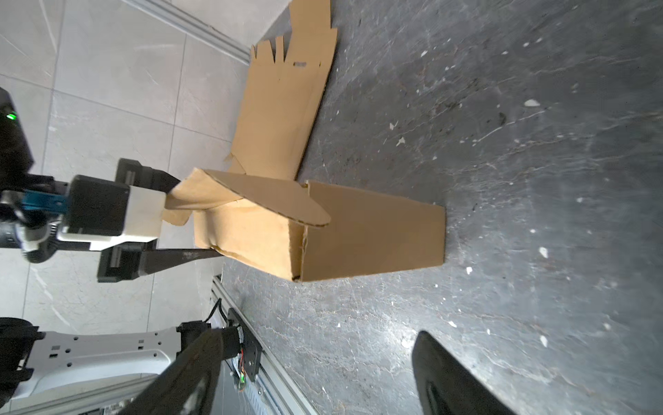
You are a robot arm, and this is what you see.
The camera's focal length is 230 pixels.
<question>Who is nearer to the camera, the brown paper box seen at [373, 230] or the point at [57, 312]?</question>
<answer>The brown paper box seen at [373, 230], I think.</answer>
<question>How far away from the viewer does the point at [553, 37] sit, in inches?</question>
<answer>It's roughly 6.8 inches from the lens.</answer>
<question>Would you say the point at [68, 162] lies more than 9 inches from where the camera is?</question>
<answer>yes</answer>
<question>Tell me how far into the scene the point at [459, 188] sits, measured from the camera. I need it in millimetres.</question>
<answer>The camera is 212 millimetres from the point at [459, 188].</answer>
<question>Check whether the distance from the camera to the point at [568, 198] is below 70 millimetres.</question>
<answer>no</answer>
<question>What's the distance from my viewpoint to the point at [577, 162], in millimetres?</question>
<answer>I'd say 156 millimetres.</answer>
